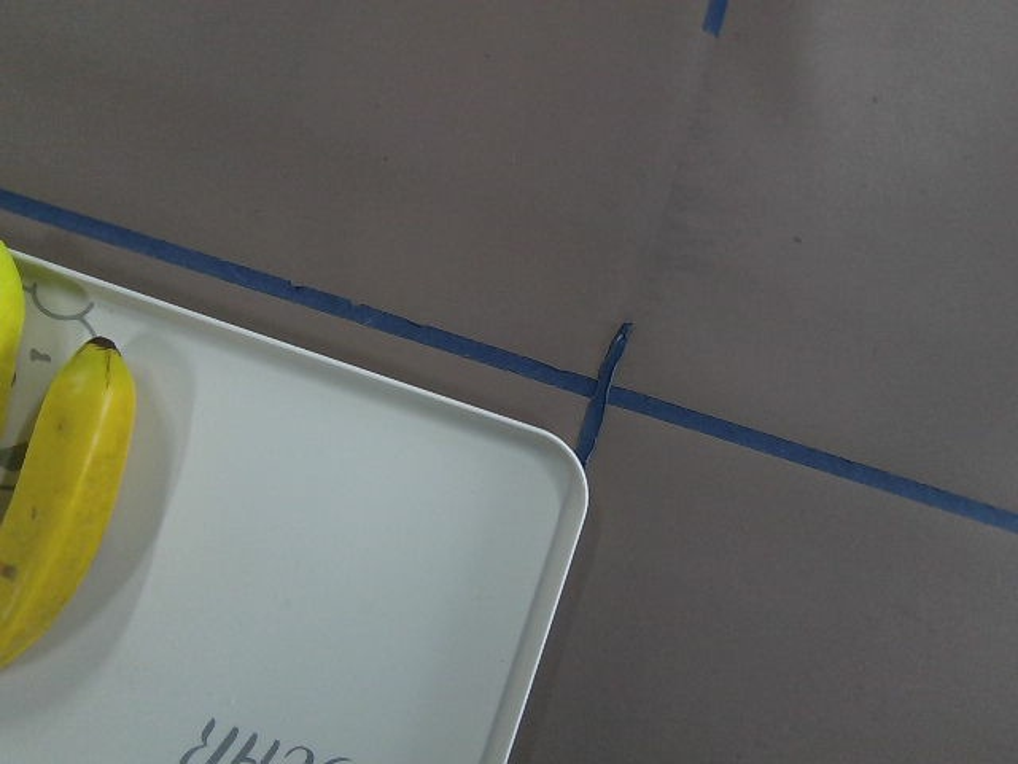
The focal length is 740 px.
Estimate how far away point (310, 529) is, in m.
0.365
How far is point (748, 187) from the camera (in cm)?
39.8
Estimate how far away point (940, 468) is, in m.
0.393
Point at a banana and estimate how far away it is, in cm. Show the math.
Pixel: (69, 484)
Opposite edges: (7, 663), (114, 346)
Apparent size = √((114 - 7)² + (663 - 346)²) = 335 px
Physical size ≈ 14.7 cm
Depth = focal length · physical size / apparent size = 740 · 14.7 / 335 = 32.5 cm
